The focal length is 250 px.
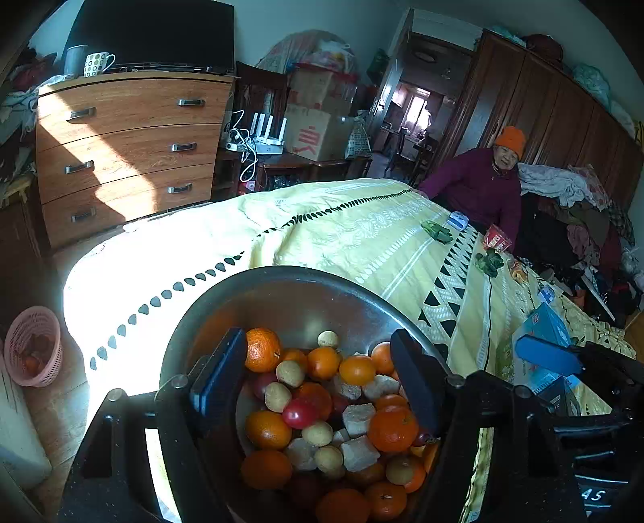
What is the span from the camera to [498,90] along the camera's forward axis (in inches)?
47.50

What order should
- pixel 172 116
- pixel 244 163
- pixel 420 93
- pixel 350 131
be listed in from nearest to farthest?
pixel 172 116
pixel 244 163
pixel 350 131
pixel 420 93

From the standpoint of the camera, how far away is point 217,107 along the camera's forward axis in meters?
0.762

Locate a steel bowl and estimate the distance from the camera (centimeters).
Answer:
(306, 298), 25.7 centimeters

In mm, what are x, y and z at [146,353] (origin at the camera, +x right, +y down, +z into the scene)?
(-172, 84, 189)

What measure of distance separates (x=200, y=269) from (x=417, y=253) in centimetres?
48.1

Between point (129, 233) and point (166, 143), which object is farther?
point (166, 143)

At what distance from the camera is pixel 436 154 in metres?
1.806

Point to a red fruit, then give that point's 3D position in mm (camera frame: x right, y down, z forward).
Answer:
(300, 413), at (-16, 108, 162)

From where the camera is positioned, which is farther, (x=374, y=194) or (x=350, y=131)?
(x=350, y=131)

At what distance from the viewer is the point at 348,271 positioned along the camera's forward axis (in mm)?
428

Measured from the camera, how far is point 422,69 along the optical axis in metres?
3.123

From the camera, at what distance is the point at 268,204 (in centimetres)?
50.4

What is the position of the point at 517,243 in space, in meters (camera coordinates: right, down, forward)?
(1.222, -0.158, 1.191)

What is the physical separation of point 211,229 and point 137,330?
218mm

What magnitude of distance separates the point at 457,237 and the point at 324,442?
910 millimetres

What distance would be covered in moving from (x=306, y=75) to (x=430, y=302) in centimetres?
150.6

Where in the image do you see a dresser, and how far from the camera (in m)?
(129, 153), 0.590 m

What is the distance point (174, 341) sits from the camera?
0.128 m

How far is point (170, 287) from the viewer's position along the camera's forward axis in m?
0.261
